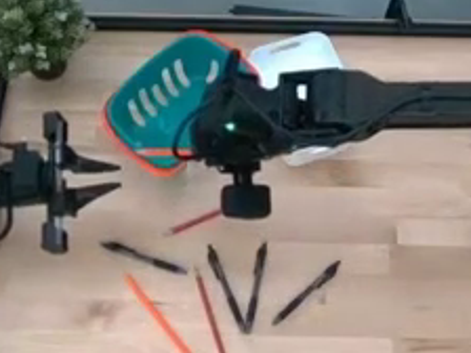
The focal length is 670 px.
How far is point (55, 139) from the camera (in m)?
0.89
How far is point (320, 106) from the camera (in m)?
0.69
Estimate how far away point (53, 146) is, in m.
0.88
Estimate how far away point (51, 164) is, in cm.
86.5
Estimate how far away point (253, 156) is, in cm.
80.9
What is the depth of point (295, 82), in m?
0.73
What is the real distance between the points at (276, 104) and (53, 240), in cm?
32.9
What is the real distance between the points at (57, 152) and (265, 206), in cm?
28.3
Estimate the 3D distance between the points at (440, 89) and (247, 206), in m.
0.27
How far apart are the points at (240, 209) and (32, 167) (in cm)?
25.5
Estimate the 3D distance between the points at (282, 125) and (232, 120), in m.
0.05
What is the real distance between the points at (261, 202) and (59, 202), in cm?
25.4
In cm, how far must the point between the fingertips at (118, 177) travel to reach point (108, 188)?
2.1
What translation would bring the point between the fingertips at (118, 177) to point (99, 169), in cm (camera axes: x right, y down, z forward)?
-2.4, -1.1, -0.1
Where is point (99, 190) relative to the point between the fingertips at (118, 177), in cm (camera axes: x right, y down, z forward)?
-2.2, 1.5, -1.4
